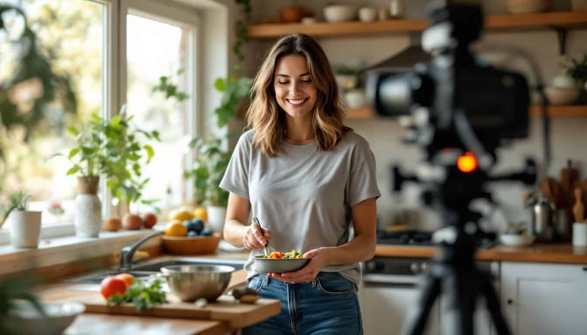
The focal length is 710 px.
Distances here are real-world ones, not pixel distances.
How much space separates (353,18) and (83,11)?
62.2 inches

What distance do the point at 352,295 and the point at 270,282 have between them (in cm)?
22

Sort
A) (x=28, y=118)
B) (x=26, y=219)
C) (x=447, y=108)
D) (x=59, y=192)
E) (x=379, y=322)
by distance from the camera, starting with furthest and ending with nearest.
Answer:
1. (x=379, y=322)
2. (x=59, y=192)
3. (x=26, y=219)
4. (x=447, y=108)
5. (x=28, y=118)

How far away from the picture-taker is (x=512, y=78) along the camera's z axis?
3.44ft

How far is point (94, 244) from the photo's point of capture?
2.64 meters

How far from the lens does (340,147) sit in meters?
1.94

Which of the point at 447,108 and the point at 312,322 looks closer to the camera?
the point at 447,108

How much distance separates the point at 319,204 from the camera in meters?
1.88

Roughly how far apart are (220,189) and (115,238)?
876 millimetres

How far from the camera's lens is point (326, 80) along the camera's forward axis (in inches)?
76.4

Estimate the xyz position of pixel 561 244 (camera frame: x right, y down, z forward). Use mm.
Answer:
(1347, 388, 3588)

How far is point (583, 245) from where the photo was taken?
3.41 m

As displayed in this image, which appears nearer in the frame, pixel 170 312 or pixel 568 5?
pixel 170 312

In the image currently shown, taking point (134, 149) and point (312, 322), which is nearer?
point (312, 322)

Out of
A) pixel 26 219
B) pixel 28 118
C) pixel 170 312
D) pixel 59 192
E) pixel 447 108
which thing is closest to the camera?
pixel 28 118

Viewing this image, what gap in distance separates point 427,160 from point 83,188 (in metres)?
1.94

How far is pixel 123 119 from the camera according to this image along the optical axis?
3.11 metres

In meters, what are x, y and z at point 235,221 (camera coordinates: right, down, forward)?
(-0.16, 0.15, 2.01)

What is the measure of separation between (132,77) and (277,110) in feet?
4.81

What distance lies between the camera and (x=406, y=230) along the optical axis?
155 inches

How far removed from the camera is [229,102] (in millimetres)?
3713

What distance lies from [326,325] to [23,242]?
1152 millimetres

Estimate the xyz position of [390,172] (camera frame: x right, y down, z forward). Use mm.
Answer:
(154, 7, 1131)
